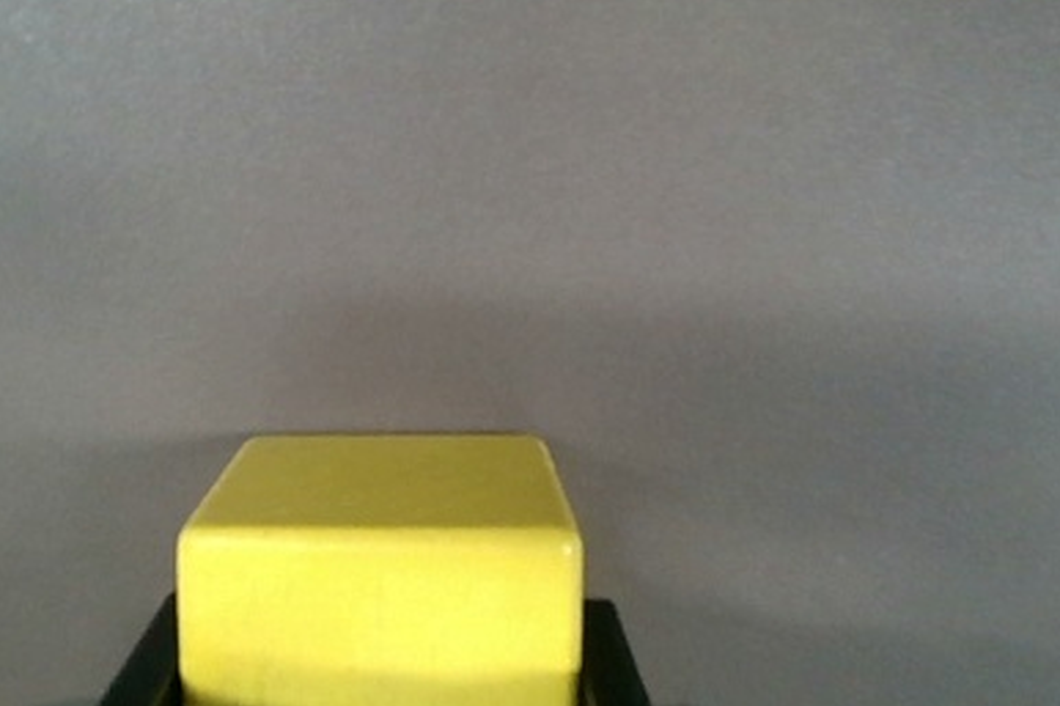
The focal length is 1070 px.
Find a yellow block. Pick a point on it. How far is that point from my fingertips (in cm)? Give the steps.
Where the fingertips would meet: pixel (398, 657), depth ≈ 16.4 cm
Yellow block: pixel (380, 589), depth ≈ 12.9 cm
Forward = object depth - fingertip depth = 12.9 - 16.4 = -3.5 cm
Right of the fingertips ≈ 0.0 cm
Down from the fingertips ≈ -2.1 cm
Distance = sqrt(forward^2 + right^2 + down^2) = sqrt((-3.5)^2 + 0.0^2 + (-2.1)^2) = 4.1 cm
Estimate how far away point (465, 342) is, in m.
0.170
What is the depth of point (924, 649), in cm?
17.8
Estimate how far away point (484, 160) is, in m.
0.168
